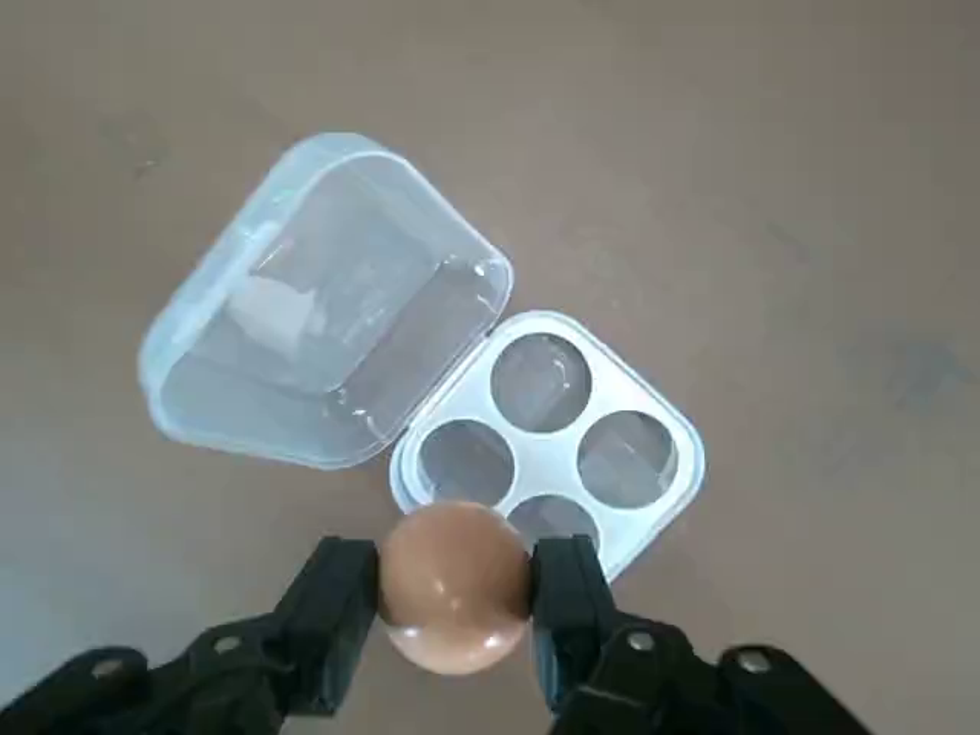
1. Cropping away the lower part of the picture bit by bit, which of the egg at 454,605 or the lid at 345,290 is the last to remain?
the lid
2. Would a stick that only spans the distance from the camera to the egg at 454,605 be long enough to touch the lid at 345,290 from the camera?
no
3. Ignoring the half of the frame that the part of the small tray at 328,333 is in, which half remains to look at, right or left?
right
